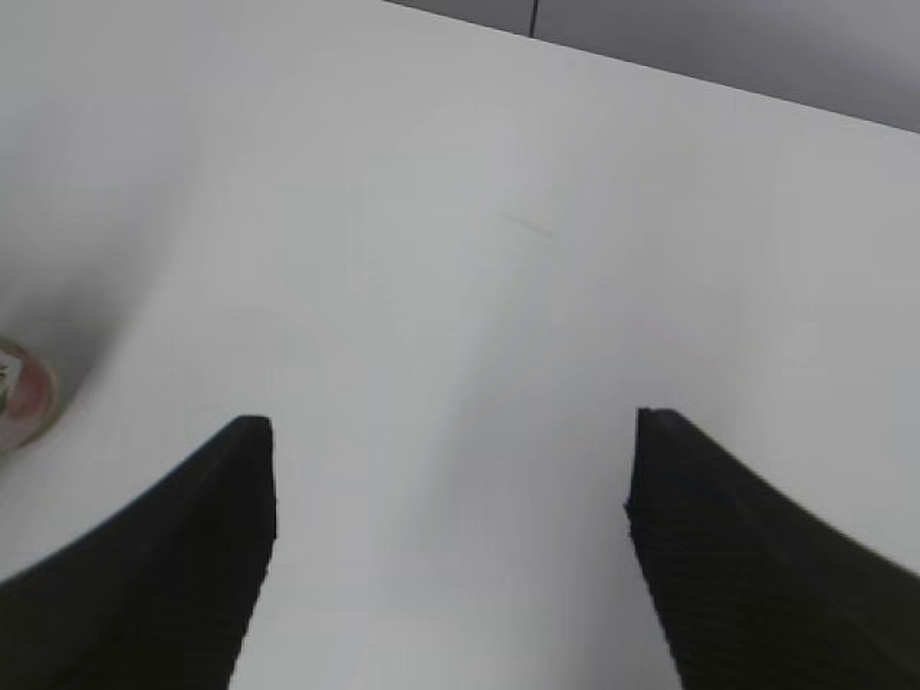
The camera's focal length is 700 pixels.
How much reach is still needed along the approach axis to get level with the bottle?
A. 130 mm
B. 217 mm
C. 78 mm
B. 217 mm
In the left-right direction, how far is the bottle from the fingers?
A. left: 211 mm
B. right: 211 mm
A. left: 211 mm
